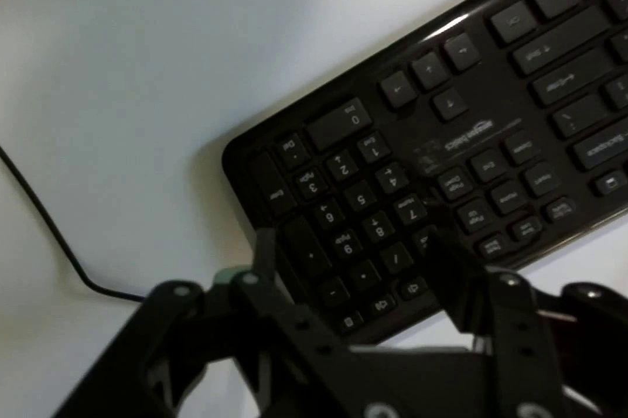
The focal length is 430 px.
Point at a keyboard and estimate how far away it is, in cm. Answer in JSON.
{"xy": [484, 115], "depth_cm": 22.5}
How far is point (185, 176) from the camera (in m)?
0.258
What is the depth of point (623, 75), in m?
0.216
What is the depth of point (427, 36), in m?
0.230
